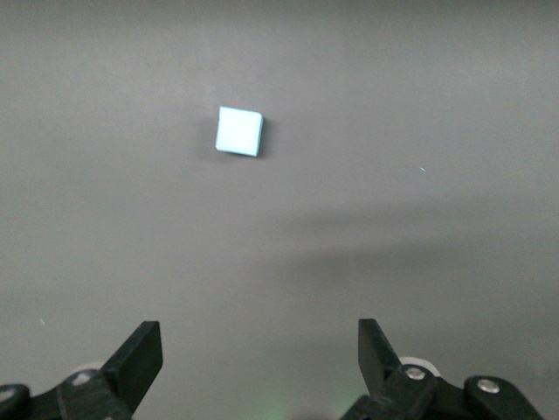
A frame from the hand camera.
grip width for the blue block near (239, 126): 6.0 cm
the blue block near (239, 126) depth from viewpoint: 47.2 cm
